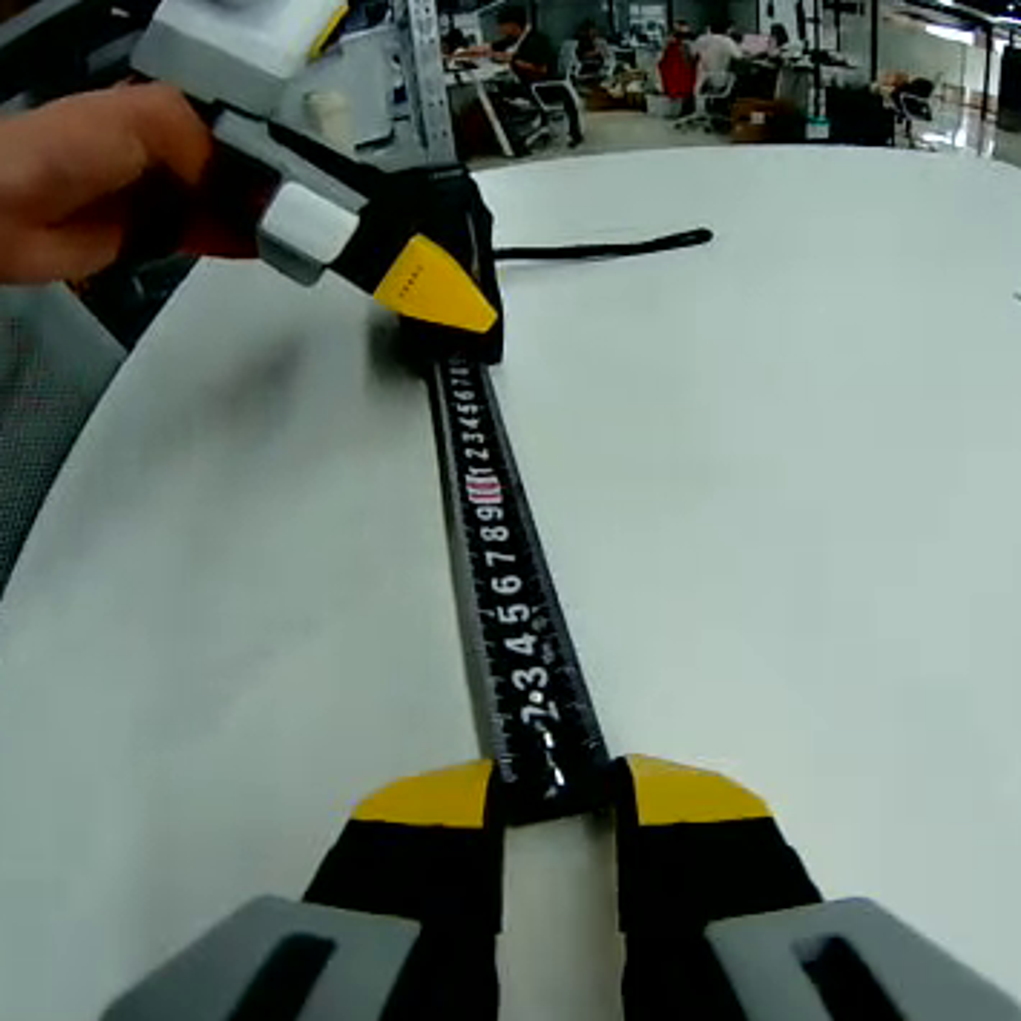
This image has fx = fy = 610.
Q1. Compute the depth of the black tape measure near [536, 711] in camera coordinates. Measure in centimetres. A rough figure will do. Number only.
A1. 12

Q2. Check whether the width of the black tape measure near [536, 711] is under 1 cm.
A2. No.

